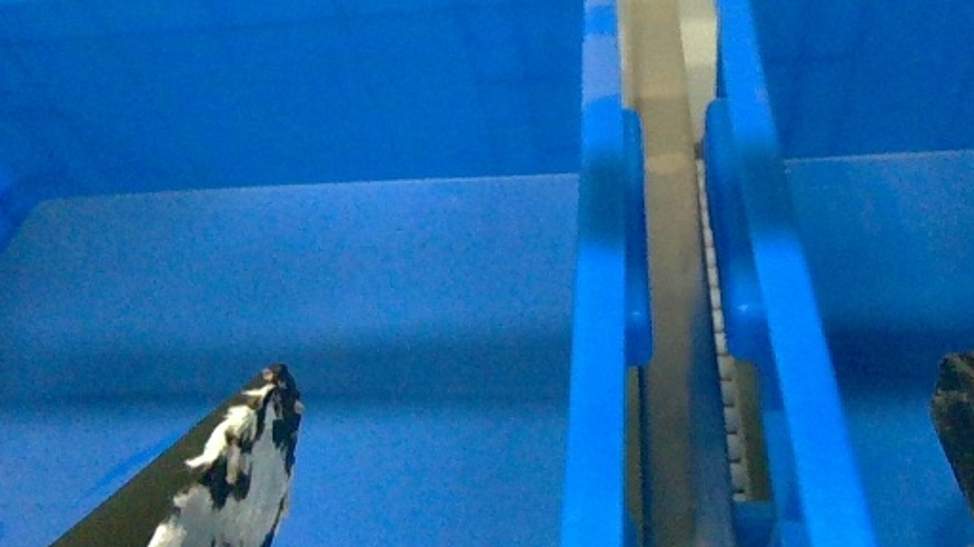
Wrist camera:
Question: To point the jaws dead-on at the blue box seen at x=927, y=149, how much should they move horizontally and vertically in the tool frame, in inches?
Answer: Right 8 inches, down 5 inches.

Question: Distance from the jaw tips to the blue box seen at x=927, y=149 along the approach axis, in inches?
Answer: Approximately 13 inches.

